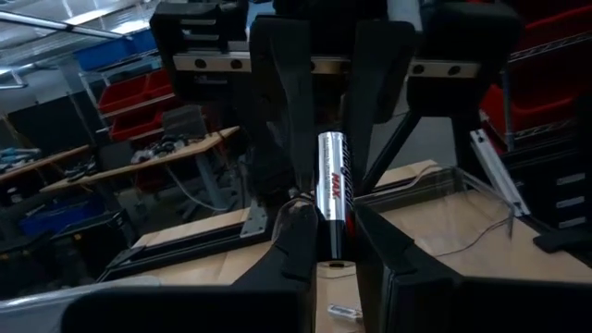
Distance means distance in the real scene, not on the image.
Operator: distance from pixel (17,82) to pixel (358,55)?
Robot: It comes to 201.0 inches.
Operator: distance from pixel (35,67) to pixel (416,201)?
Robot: It comes to 190.8 inches.
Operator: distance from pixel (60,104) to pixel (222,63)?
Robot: It comes to 164.0 inches.
